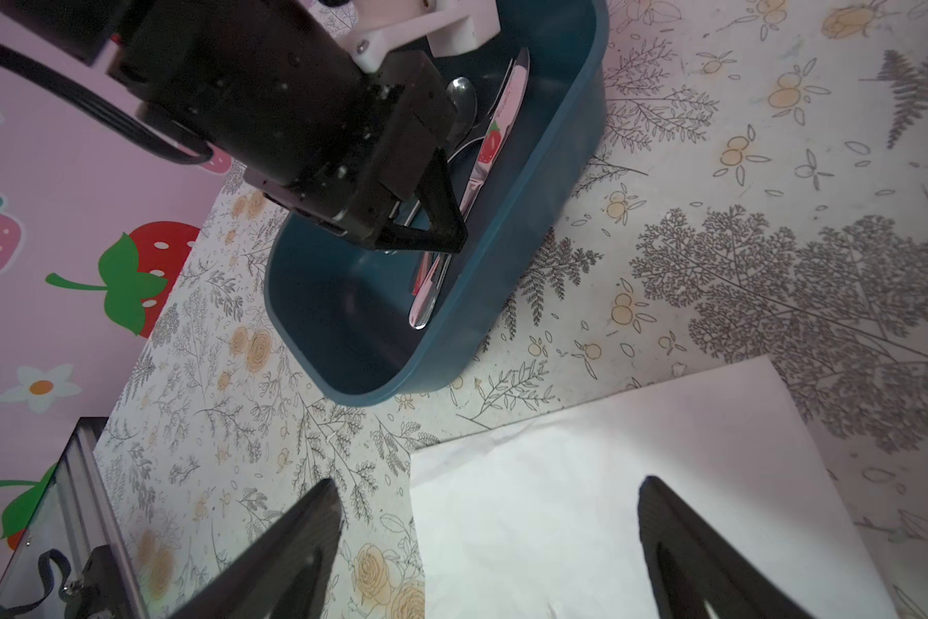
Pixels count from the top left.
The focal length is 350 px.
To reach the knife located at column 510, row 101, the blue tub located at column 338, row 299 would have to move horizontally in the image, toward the right.
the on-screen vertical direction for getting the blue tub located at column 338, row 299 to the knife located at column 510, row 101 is up
